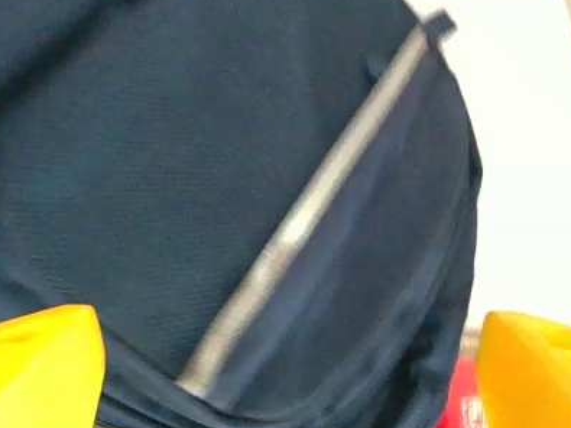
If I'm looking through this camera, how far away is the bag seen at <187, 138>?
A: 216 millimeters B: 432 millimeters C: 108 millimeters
A
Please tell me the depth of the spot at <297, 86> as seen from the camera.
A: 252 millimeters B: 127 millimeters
A
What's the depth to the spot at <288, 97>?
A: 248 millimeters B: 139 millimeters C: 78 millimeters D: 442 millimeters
A
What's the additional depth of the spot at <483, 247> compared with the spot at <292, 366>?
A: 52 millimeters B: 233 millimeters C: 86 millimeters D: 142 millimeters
B
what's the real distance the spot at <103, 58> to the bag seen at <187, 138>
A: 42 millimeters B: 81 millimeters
A
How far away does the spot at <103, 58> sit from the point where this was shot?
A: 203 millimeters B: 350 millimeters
A
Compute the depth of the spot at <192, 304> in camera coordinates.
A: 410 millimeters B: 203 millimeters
B
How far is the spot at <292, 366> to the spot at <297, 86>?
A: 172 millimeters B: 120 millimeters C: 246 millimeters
B
